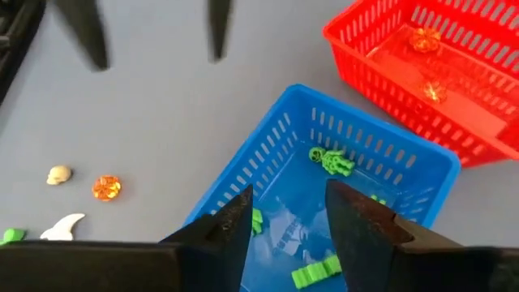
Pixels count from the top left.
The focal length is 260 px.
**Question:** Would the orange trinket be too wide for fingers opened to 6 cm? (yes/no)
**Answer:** no

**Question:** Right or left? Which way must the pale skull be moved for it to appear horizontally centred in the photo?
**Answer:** right

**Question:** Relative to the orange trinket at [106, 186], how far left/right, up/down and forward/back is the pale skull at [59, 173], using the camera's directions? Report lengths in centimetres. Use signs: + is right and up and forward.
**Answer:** [-5.6, 1.0, 1.5]

